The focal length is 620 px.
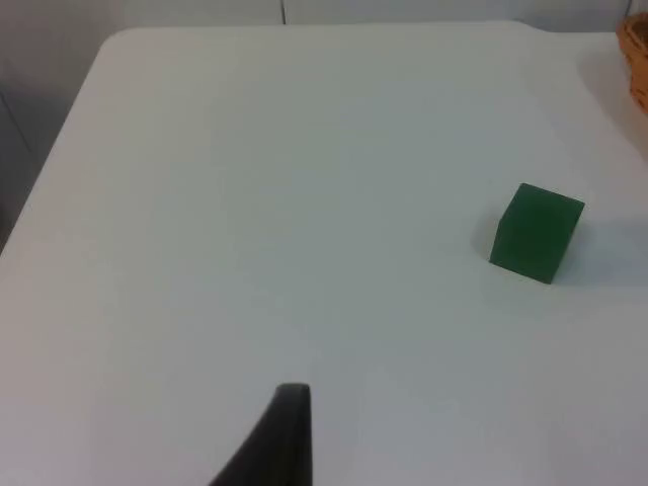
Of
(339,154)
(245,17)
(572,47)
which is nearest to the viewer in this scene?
(339,154)

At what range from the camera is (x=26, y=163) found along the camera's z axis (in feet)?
2.96

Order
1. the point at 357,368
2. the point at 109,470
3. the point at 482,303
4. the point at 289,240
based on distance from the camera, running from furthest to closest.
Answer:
1. the point at 289,240
2. the point at 482,303
3. the point at 357,368
4. the point at 109,470

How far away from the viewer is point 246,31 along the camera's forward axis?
29.03 inches

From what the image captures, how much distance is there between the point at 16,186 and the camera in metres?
0.93

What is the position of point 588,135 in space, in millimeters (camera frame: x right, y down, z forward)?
(247, -113, 595)

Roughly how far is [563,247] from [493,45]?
1.100ft

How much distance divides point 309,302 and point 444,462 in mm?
155

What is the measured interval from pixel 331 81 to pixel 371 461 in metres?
0.42

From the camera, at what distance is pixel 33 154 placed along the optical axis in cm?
89.4

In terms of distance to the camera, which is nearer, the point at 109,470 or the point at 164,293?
the point at 109,470

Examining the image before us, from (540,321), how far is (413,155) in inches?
8.06

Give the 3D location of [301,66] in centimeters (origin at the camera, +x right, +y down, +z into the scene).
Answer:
(-3.0, -20.8, 68.9)

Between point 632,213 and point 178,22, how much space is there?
1.771 feet

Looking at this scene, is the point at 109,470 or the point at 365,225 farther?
the point at 365,225

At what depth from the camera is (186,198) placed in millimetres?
561

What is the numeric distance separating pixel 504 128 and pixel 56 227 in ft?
1.39

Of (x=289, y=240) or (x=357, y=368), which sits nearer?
(x=357, y=368)

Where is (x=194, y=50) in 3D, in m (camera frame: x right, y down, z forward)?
(-0.153, -0.234, 0.718)

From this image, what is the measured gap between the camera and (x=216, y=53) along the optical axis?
0.71m

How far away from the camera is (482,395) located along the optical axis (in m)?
0.43

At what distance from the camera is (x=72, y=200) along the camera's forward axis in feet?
1.85

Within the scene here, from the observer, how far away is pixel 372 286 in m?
0.49
